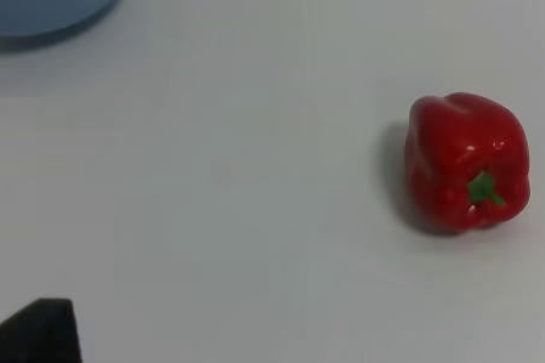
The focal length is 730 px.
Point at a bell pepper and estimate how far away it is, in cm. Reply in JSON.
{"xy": [466, 143], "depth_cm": 42.2}
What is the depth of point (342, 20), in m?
0.586
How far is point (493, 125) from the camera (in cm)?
43.2
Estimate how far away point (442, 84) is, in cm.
54.0
